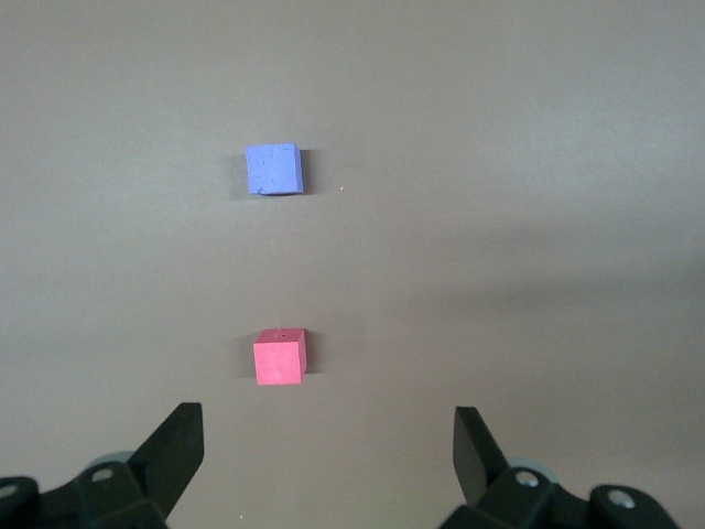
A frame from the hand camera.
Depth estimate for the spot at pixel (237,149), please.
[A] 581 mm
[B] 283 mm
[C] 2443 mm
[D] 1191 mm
A
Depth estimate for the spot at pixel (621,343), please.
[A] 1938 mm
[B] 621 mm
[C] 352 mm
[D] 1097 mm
B
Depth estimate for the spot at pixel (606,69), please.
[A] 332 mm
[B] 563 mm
B
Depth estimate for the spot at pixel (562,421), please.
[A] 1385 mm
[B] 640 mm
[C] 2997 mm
B
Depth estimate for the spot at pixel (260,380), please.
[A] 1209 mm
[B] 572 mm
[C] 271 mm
B
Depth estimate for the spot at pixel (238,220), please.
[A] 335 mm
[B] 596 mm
B
